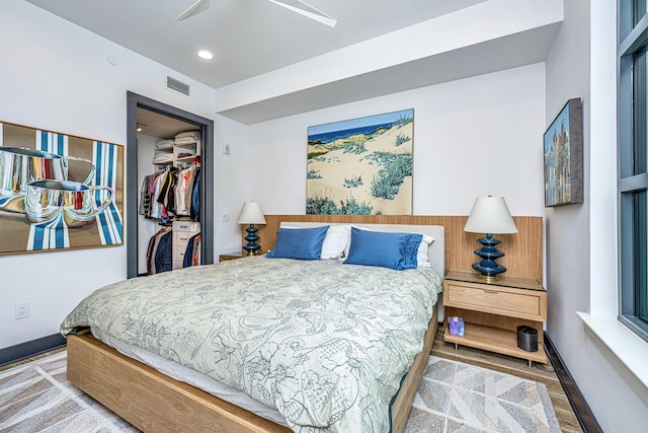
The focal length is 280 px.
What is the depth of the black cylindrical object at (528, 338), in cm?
209.0
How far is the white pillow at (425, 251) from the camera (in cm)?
264.1
